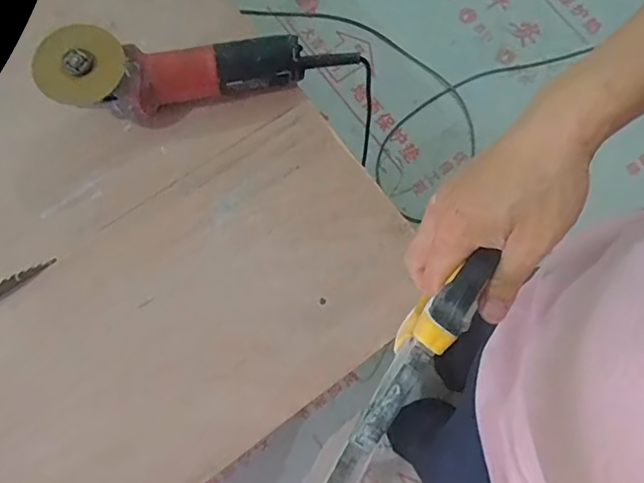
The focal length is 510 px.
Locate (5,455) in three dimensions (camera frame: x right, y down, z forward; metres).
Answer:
(-0.327, 0.221, 0.525)

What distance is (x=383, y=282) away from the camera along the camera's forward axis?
56.0cm

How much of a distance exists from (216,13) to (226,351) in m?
0.45

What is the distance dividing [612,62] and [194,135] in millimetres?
448

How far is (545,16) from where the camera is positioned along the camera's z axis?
4.764 feet

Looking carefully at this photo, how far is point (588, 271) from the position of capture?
365 mm

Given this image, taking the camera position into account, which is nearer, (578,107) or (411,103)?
(578,107)

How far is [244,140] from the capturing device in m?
0.60

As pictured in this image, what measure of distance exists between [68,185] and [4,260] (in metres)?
0.11

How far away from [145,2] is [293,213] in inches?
13.93

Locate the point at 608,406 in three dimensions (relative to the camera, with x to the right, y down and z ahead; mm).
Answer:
(155, 89, 275)

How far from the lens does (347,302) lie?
562mm

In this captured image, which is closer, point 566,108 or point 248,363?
point 566,108

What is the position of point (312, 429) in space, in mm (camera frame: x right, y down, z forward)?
(-24, 467, 1259)

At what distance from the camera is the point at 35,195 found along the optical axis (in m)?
0.59

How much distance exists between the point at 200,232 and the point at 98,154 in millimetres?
156

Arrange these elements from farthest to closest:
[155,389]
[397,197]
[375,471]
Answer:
[397,197], [375,471], [155,389]

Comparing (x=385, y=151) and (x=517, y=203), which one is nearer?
(x=517, y=203)

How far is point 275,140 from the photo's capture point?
595mm

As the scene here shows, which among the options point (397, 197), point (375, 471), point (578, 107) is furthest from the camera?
point (397, 197)

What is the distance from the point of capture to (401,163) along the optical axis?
138.4 centimetres

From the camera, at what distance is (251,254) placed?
0.57m

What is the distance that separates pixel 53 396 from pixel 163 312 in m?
0.14
